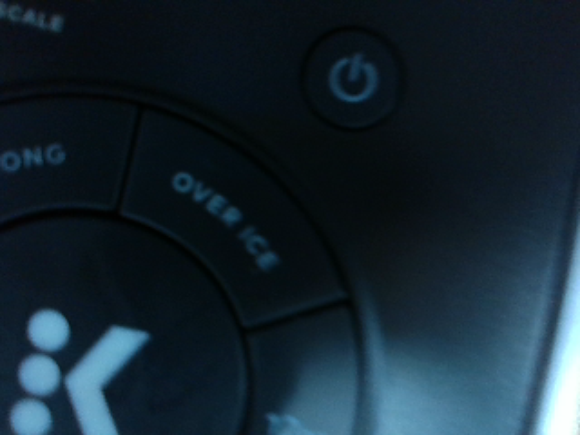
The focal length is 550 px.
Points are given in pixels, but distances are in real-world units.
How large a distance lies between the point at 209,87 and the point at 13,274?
0.031 metres

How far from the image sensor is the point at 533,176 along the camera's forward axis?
0.228 ft

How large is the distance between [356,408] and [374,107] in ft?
0.120

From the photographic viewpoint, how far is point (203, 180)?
6.6cm

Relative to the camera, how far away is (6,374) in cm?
6.4

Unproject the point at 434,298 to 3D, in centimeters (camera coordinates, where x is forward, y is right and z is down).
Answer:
(6.9, 1.7, 1.0)

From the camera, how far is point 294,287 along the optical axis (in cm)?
6.6

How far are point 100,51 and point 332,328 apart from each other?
4.3 centimetres

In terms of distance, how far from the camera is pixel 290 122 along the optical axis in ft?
0.220

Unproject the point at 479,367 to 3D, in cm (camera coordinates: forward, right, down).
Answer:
(6.9, 2.2, 1.9)

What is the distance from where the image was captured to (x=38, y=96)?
6.5cm

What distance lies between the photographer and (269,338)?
66 millimetres

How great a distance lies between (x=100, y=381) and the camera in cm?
6.5

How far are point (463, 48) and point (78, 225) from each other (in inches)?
2.00

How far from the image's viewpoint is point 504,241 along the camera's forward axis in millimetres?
69

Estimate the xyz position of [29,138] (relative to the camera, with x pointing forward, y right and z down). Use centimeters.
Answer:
(6.5, -3.1, -0.9)
